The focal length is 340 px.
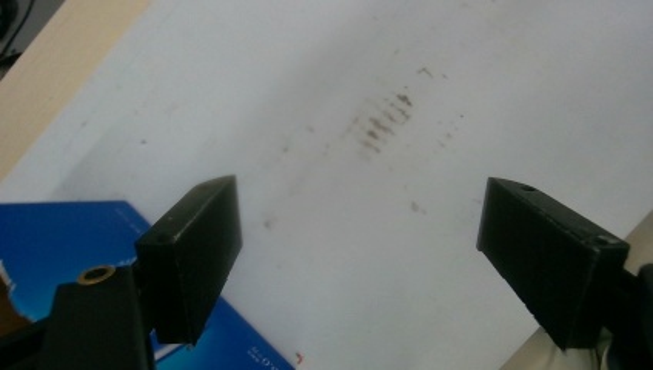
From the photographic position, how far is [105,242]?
267mm

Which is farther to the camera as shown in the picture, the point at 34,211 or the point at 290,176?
the point at 290,176

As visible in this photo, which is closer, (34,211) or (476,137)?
(34,211)

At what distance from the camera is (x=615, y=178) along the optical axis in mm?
306

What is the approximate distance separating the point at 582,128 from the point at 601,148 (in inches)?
0.98

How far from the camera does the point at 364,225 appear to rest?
324mm

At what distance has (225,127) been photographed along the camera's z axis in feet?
1.100

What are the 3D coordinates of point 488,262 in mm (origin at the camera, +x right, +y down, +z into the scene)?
(153, 73, 315)

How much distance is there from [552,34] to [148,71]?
1.301 ft

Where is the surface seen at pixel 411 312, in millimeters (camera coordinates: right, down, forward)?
(82, 122, 320)

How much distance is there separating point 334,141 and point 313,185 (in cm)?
4.8

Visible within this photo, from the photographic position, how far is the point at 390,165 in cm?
32.2

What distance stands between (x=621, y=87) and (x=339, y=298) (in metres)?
0.328

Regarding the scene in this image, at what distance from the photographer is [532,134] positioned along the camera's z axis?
12.27 inches

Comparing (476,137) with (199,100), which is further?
(199,100)

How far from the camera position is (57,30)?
36.2 centimetres

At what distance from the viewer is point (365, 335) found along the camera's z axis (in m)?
0.324
